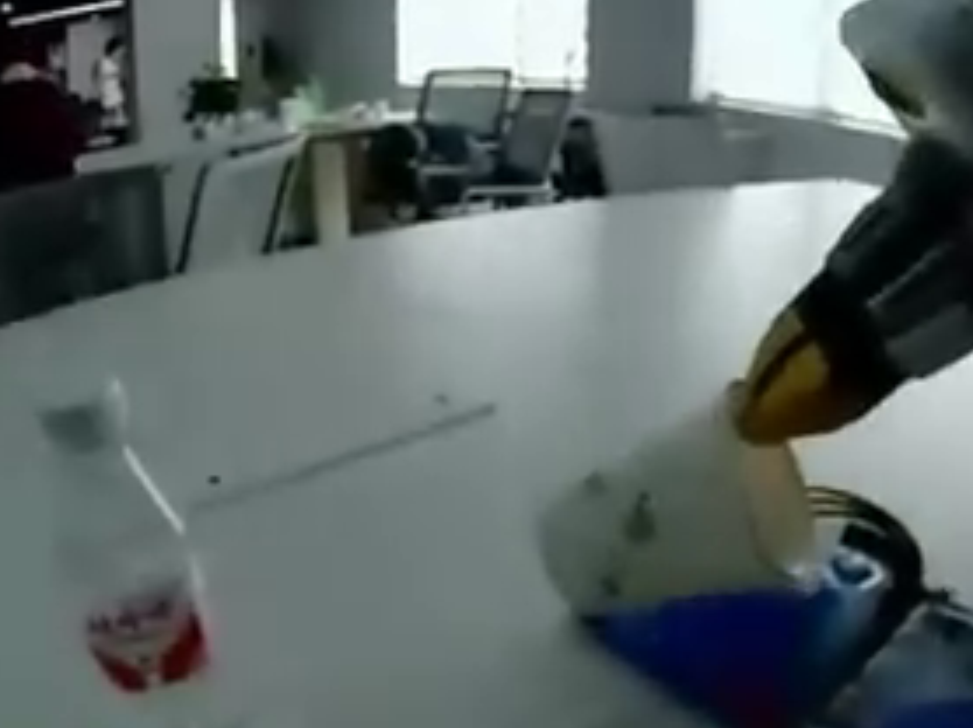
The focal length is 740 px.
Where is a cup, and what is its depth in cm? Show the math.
Location: (694, 516)
Endpoints: (630, 448), (719, 594)
Size in pixels = √((719 - 630)² + (594 - 448)²) = 171 px
True size ≈ 5.9 cm
Depth = focal length · true size / size in pixels = 740 · 5.9 / 171 = 25.5 cm
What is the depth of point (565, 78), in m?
3.46
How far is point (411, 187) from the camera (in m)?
3.04
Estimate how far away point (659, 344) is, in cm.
70.9
